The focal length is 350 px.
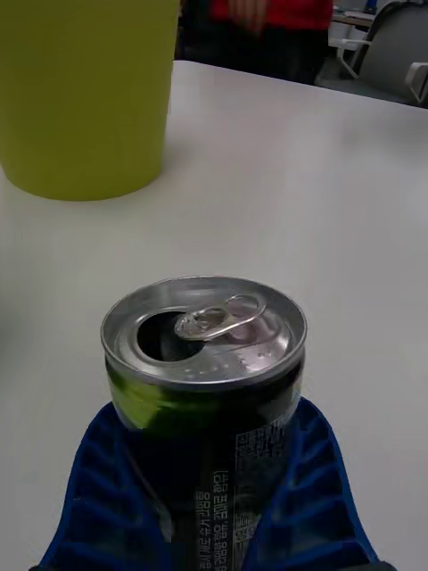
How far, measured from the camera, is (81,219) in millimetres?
293

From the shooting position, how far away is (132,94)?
0.879 feet

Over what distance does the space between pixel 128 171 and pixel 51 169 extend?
64 millimetres

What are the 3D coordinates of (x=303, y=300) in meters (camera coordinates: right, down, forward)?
(0.066, 0.009, 0.254)

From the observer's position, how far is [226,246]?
28.9 centimetres

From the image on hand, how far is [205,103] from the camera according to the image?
0.54 m

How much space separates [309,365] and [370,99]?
2.164ft

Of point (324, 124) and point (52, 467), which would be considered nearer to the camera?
point (52, 467)

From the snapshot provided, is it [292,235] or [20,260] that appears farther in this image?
[292,235]

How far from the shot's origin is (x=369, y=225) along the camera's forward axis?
33.9 centimetres

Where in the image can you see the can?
(202, 375)

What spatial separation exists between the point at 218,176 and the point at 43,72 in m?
0.19

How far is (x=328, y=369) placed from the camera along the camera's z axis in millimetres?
214

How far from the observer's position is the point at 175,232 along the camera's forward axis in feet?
0.97

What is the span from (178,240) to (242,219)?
0.225 ft

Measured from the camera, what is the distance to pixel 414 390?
0.21m

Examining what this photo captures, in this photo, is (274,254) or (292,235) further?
(292,235)

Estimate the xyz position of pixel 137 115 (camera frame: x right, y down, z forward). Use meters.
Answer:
(-0.061, -0.140, 0.285)
